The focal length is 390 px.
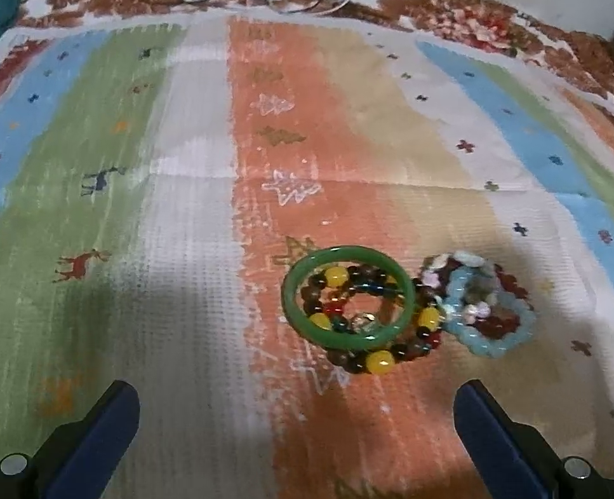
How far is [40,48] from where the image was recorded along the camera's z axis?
43.3 cm

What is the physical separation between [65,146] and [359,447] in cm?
32.0

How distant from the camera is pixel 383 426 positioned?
0.177 metres

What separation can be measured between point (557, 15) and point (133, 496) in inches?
55.39

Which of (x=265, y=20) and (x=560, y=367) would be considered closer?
(x=560, y=367)

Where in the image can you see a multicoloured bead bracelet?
[391, 351]

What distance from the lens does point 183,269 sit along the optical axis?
0.724ft

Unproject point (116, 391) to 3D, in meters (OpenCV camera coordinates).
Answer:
(-0.052, 0.038, 0.092)

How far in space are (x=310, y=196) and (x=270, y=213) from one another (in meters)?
0.036

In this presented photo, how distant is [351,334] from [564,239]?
0.799ft

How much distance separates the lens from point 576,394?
0.201 m

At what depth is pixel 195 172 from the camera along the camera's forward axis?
28.0 cm

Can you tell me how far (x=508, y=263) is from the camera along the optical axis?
27.3 centimetres

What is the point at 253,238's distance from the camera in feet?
0.812

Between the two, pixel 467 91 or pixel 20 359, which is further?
pixel 467 91

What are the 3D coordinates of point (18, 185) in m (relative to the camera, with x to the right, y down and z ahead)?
(-0.228, -0.055, 0.246)

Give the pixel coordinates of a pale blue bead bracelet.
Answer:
(486, 332)

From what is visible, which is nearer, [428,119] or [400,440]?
[400,440]

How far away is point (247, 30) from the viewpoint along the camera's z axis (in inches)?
19.70
